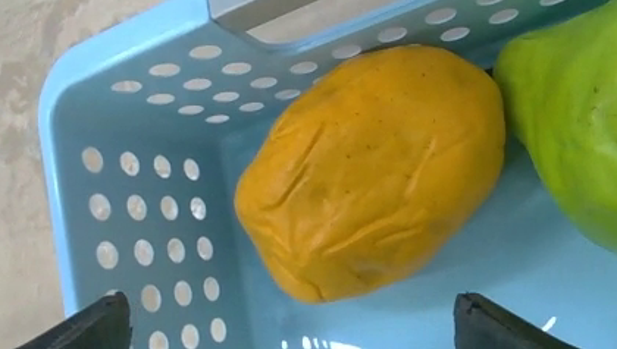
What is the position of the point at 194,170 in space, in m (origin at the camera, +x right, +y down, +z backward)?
(-0.042, -0.001, -0.234)

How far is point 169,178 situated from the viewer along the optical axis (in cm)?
22.1

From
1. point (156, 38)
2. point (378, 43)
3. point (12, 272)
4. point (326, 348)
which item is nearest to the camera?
point (156, 38)

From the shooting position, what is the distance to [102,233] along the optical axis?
0.624 ft

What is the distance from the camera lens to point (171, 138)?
225mm

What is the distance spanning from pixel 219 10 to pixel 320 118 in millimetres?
41

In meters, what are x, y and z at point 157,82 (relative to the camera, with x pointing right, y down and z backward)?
(-0.045, -0.027, -0.192)

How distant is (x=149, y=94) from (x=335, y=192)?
6.7 centimetres

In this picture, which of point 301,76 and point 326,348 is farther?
point 326,348

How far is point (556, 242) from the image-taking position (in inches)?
7.77

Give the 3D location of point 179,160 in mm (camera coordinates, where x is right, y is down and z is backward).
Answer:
(-46, -5, -227)

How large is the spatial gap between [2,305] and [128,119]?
0.163 meters

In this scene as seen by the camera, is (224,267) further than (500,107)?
Yes

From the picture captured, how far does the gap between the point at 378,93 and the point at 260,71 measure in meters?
0.041

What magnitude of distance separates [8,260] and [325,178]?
0.673 feet

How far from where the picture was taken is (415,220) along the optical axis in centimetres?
17.5

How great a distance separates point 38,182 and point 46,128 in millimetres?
132

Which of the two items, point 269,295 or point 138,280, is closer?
point 138,280

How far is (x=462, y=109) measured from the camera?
0.566 ft

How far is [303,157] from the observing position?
0.182 meters

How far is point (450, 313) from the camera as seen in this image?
210 mm

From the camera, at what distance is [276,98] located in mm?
223

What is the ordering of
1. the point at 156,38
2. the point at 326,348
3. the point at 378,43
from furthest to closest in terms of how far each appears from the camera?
1. the point at 326,348
2. the point at 378,43
3. the point at 156,38
